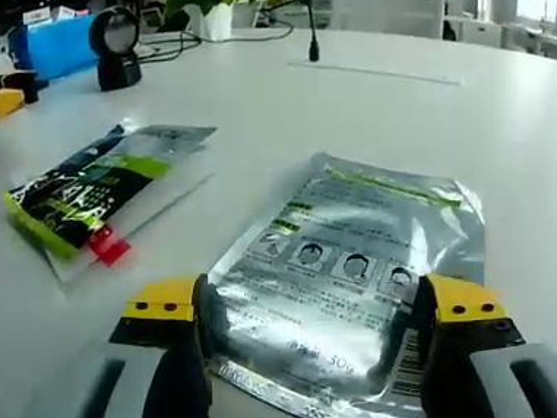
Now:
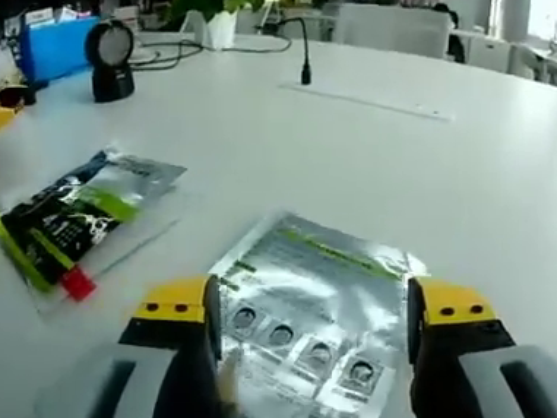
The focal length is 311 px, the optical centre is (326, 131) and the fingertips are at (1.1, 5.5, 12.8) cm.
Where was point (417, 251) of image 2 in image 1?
[464, 182]
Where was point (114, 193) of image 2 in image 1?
[142, 155]
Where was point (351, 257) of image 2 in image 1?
[405, 189]
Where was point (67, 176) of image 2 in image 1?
[85, 149]
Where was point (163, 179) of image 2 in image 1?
[191, 139]
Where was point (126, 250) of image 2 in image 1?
[159, 207]
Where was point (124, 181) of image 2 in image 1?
[151, 145]
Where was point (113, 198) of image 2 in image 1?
[141, 159]
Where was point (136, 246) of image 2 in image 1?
[169, 202]
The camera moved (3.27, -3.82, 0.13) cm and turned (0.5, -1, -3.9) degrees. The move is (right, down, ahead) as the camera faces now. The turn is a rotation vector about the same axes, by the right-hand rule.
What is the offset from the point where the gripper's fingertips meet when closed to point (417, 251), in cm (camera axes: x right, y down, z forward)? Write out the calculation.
In image 1: (464, 182)
Lens distortion: too large to triangulate
Estimated depth ≈ 19.4 cm
Right of the camera ≈ 6.2 cm
Down from the camera ≈ 8.2 cm
From the fingertips = (right, down, depth) - fingertips = (6.2, 8.2, 19.4) - (1.1, 5.5, 12.8) = (5.1, 2.7, 6.6) cm
Between the fingers? no
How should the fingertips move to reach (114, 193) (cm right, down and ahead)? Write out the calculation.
In image 1: (142, 155)
Lens distortion: too large to triangulate
Estimated depth ≈ 19.4 cm
Right of the camera ≈ -16.2 cm
Down from the camera ≈ 4.8 cm
From the fingertips = (right, down, depth) - fingertips = (-16.2, 4.8, 19.4) - (1.1, 5.5, 12.8) = (-17.3, -0.7, 6.6) cm
Between the fingers? no
